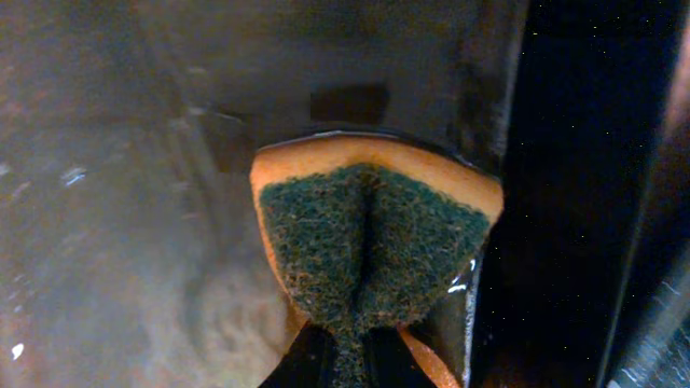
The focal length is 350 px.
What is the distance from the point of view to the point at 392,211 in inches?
3.17

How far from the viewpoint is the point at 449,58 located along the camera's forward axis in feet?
0.28

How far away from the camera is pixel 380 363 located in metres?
0.06

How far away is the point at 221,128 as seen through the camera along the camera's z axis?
0.09m

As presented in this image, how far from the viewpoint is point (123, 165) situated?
0.09 m

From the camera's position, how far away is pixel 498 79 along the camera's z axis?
0.09 metres

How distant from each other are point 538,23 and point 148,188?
105 millimetres

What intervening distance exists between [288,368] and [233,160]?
0.05 meters

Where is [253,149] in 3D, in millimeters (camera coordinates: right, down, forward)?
(-24, -11, 88)

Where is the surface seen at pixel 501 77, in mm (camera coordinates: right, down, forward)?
(38, -29, 86)

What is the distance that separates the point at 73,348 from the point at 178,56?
0.09m

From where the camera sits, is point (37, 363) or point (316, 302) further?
point (37, 363)

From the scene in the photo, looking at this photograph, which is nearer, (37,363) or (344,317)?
(344,317)

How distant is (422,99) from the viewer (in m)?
0.09

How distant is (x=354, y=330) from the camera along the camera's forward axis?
7.6cm

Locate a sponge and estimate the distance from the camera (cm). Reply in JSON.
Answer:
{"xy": [372, 243], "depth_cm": 8.1}

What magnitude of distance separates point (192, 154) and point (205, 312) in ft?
0.14
